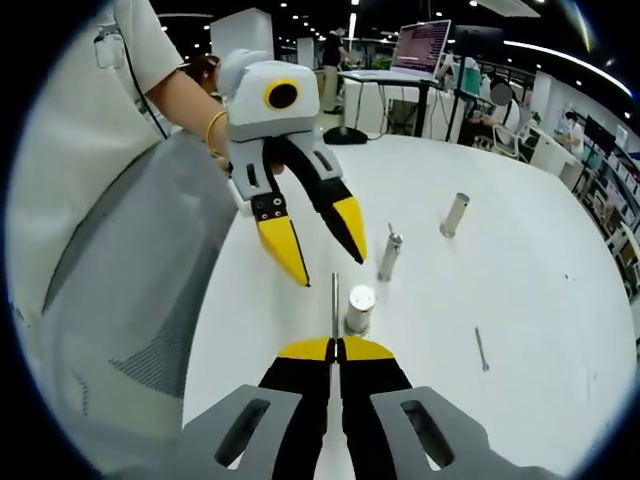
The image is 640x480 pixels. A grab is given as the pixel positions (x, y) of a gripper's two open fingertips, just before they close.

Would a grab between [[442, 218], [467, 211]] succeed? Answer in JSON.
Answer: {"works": true}

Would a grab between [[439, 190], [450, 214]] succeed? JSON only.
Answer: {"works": false, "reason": "finger_hits_object"}

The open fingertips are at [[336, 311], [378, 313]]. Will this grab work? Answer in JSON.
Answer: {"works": true}

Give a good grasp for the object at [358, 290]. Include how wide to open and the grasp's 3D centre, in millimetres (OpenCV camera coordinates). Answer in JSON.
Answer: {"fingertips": [[334, 307], [382, 319]], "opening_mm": 41, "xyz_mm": [23, 57, 167]}

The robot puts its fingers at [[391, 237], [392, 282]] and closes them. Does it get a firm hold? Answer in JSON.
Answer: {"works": true}

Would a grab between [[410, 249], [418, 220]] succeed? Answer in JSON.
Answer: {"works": false, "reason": "misses"}

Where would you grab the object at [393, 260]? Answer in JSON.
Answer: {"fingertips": [[374, 245], [406, 272]]}

